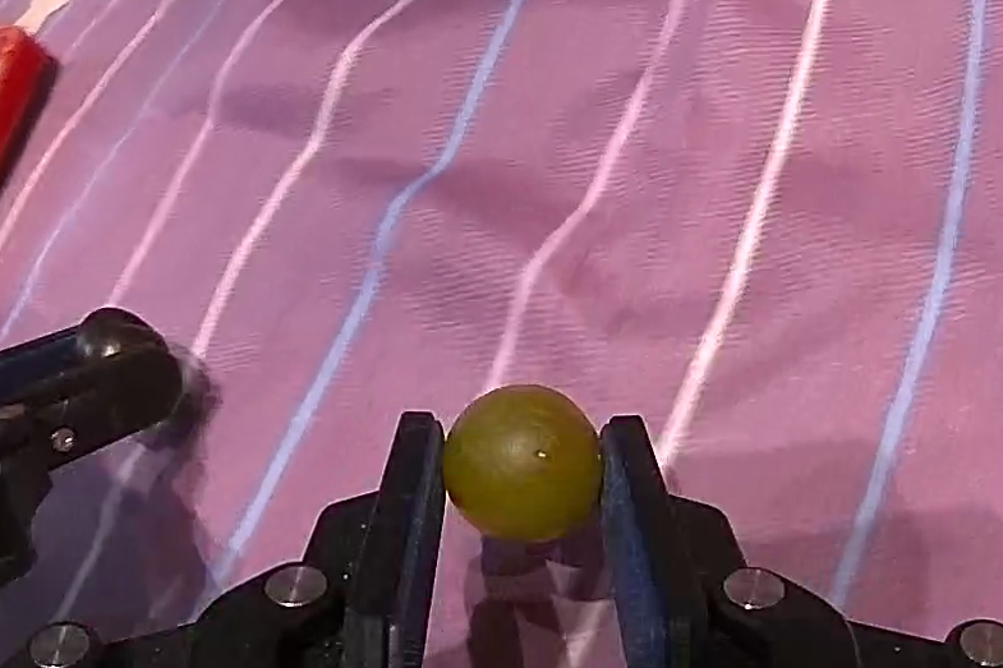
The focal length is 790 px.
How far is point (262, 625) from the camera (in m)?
0.07
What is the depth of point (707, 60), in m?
0.20
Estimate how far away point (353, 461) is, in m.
0.17
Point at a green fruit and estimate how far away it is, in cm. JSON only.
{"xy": [521, 466], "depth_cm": 11.2}
